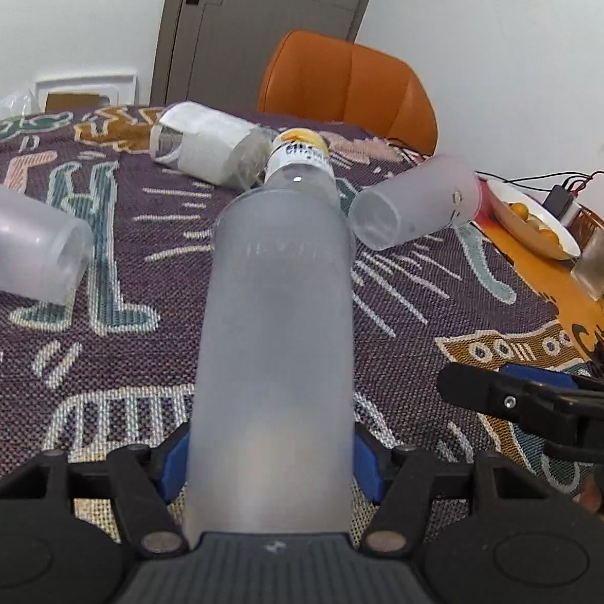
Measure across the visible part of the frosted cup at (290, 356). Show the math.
Physical size ~ 5.3 cm
Edges: (199, 354), (353, 359)
Apparent size = sqrt((353 - 199)**2 + (359 - 354)**2) = 154 px
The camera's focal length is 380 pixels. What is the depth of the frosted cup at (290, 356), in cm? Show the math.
Distance from the camera = focal length * physical size / apparent size = 380 * 5.3 / 154 = 13.1 cm
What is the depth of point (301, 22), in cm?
125.7
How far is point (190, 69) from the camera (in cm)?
132.2
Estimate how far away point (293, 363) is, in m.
0.12
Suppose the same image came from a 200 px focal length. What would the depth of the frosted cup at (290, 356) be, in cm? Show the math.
Distance from the camera = focal length * physical size / apparent size = 200 * 5.3 / 154 = 6.9 cm
